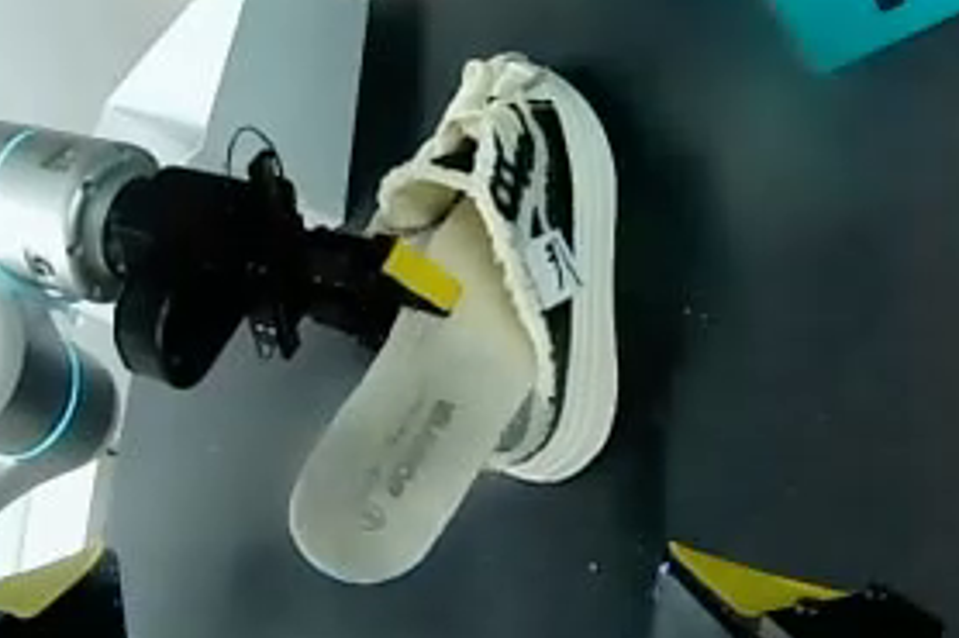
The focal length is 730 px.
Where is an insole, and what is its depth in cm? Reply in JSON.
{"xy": [415, 432], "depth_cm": 31.1}
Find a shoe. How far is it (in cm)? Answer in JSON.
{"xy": [515, 150], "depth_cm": 37.5}
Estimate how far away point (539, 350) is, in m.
0.331
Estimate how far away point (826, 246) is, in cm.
29.2
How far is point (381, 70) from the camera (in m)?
0.653
